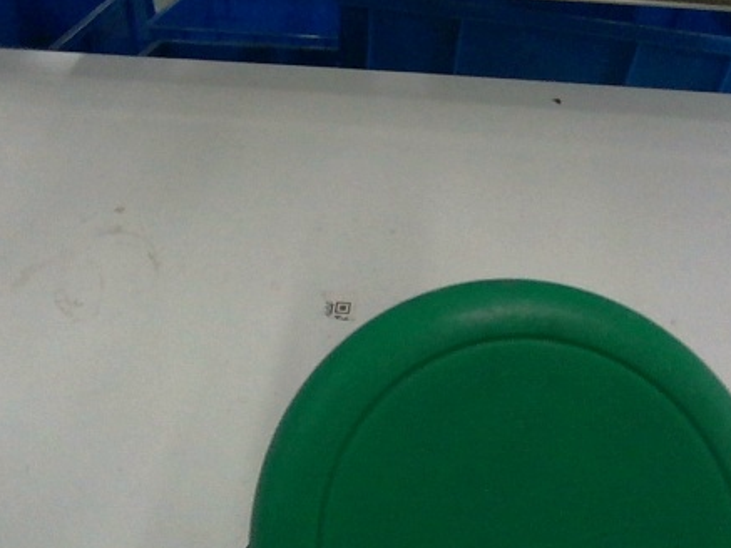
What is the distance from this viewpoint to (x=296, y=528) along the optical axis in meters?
0.069

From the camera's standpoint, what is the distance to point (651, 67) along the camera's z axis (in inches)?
29.36

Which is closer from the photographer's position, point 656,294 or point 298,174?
point 656,294

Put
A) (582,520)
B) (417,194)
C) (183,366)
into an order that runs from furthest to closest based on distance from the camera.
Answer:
1. (417,194)
2. (183,366)
3. (582,520)

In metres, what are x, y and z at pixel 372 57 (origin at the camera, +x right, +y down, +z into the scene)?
(0.008, -0.245, 0.770)

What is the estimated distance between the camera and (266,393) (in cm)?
32.8

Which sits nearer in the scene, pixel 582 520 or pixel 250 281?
pixel 582 520

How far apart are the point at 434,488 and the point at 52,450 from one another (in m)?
0.291

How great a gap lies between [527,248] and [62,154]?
0.314 m

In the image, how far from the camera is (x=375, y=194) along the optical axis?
0.425 metres

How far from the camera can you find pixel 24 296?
37.4 cm

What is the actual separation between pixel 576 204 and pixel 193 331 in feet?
0.796

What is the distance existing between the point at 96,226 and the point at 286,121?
15.0 cm

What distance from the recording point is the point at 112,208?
422 mm

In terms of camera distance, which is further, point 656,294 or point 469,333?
point 656,294

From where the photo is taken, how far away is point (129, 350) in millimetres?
348

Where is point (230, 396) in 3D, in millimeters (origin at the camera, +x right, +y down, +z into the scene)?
(-66, 60, 327)

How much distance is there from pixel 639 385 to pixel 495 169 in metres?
0.387

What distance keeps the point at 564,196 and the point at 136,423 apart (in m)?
0.284

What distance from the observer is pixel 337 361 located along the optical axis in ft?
0.238

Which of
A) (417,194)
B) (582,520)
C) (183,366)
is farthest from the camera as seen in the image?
(417,194)

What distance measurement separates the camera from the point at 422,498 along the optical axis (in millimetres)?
69

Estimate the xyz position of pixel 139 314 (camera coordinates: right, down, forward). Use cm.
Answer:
(-12.1, 2.2, 36.3)
